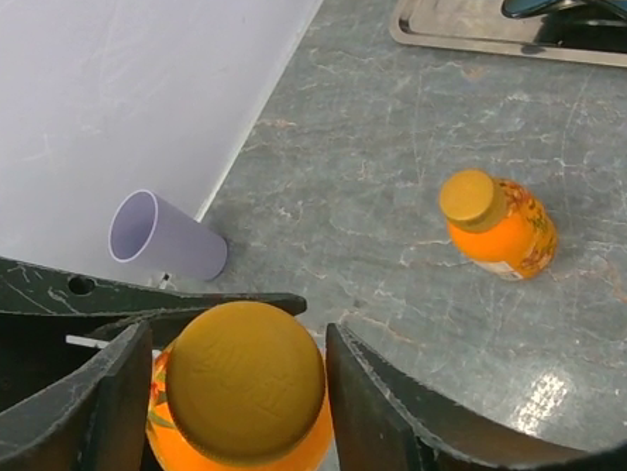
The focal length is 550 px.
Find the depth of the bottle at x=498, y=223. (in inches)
About 15.0 inches.
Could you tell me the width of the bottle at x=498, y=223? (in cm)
About 6.1 centimetres.
